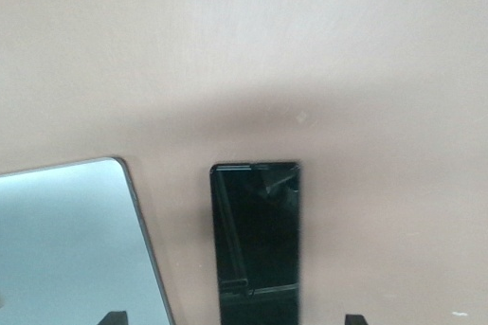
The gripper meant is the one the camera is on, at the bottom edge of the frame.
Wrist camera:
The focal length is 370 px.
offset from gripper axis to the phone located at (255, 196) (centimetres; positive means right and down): 0.4, -3.8
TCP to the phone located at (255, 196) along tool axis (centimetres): 13.6
